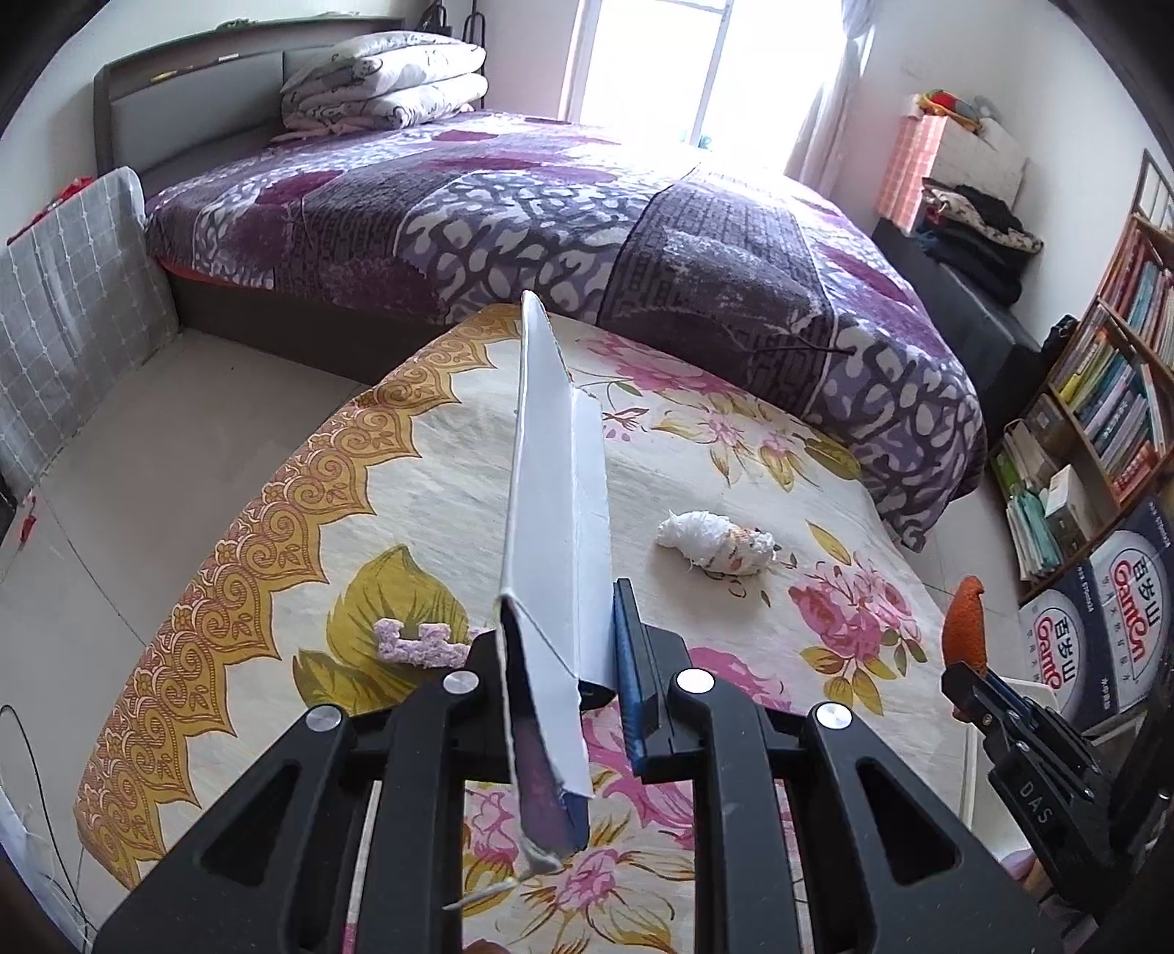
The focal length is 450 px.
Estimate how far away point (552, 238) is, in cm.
47.2
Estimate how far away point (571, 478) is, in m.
0.121
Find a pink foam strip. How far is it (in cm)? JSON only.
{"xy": [419, 643], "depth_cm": 23.7}
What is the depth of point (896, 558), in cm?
38.6
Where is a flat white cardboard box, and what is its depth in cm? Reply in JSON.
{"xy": [555, 500], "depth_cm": 11.1}
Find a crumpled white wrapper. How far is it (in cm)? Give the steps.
Location: (716, 542)
Edges: (707, 569), (726, 517)
Size in pixels = √((726 - 707)² + (569 - 517)²) = 55 px
Real size ≈ 3.9 cm
Depth = focal length × real size / size in pixels = 450 × 3.9 / 55 = 31.9 cm
